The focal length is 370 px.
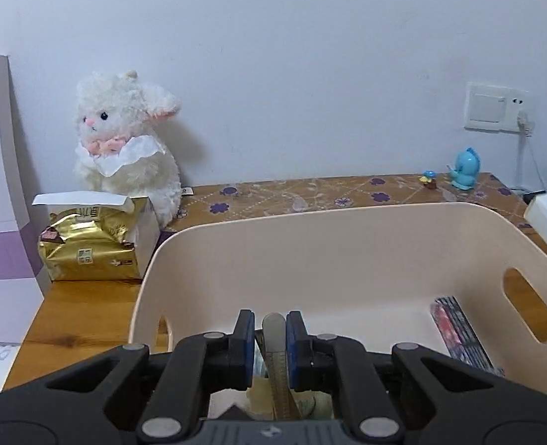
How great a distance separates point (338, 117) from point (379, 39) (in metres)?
0.146

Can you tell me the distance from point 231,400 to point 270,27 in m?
0.488

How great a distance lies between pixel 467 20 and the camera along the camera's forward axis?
499mm

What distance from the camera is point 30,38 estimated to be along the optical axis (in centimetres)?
45.0

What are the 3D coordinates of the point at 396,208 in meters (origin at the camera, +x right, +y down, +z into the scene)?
(0.105, -0.012, 0.307)

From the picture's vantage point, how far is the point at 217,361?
0.098 metres

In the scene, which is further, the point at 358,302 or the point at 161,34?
the point at 161,34

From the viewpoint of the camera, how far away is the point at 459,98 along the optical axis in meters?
0.574

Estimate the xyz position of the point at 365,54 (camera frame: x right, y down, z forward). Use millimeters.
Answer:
(144, -264, 528)

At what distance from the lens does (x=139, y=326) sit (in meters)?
0.209

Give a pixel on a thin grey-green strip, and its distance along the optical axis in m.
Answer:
[273, 339], 0.126 m

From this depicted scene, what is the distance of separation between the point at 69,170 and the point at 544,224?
66.2 cm

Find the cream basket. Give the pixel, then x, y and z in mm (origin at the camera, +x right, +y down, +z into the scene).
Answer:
(320,229), at (39, 6, 307)

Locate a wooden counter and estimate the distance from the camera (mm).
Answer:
(82,304), 384 mm

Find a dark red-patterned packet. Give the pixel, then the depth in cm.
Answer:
(460, 334), 29.6 cm

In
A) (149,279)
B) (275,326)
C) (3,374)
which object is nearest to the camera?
(275,326)

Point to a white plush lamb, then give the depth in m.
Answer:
(127, 140), 0.463 m

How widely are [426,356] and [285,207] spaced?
1.538 ft

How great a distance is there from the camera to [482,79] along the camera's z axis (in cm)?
55.5

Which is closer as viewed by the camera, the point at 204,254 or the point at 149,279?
the point at 149,279

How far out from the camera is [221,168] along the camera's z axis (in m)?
0.613

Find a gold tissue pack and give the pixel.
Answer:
(92, 244)

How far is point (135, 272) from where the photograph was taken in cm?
41.1
